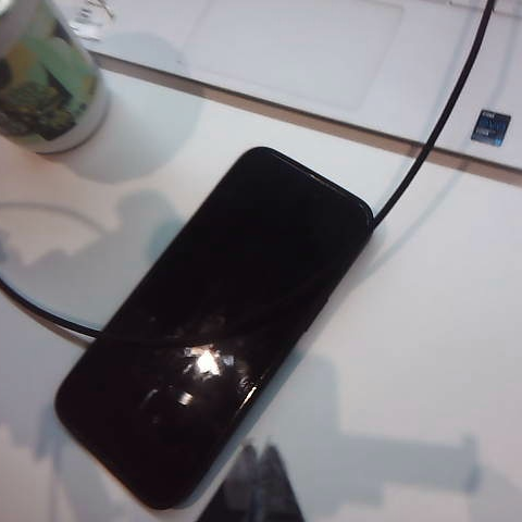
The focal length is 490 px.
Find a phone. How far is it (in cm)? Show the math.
Position in the image: (245, 277)
Opposite edges: (107, 466), (314, 171)
Size in the image = √((314 − 107)² + (466 − 171)²) = 360 px
Actual size ≈ 16.3 cm
Distance = focal length × actual size / size in the image = 490 × 16.3 / 360 = 22.2 cm
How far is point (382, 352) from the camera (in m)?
0.220
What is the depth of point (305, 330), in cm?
22.3
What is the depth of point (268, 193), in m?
0.242
